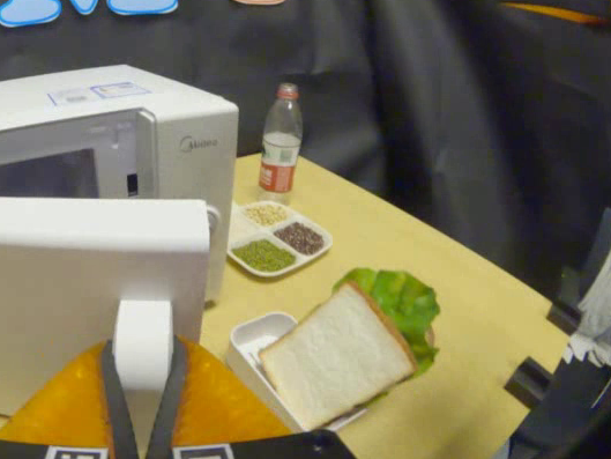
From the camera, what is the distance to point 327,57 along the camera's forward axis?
90.0 centimetres

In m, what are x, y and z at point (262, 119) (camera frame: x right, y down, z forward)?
(-0.094, -0.302, 0.871)

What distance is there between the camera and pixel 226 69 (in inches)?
29.71

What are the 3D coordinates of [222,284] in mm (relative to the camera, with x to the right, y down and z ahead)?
(-107, 84, 481)

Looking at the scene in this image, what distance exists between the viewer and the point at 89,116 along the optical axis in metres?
0.236

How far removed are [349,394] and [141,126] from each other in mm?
311

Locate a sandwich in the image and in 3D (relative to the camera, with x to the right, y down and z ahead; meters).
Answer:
[337,350], at (0.036, 0.115, 0.304)

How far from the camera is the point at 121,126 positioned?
0.262 m

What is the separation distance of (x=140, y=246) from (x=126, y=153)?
0.205 m

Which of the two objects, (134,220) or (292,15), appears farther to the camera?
(292,15)

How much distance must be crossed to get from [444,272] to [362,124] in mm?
602

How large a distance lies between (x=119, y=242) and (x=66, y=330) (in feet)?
0.216

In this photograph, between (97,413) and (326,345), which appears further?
(326,345)

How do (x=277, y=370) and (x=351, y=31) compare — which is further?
(x=351, y=31)

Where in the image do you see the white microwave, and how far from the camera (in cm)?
(44, 130), 21.3 cm

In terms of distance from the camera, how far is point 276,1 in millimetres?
757

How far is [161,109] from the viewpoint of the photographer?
26.6 centimetres

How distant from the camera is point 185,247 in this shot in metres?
0.125

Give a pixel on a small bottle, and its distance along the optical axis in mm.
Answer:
(281,154), 624 mm

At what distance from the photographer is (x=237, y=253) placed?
0.534 metres
